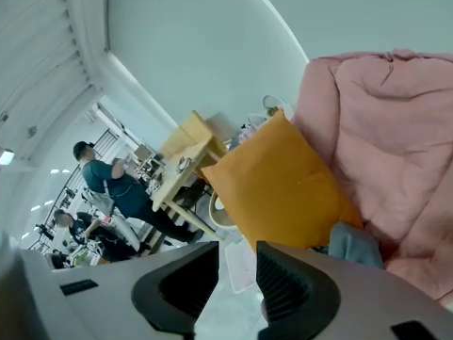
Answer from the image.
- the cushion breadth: 34.1 cm
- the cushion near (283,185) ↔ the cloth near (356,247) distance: 24.6 cm
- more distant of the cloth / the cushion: The cushion
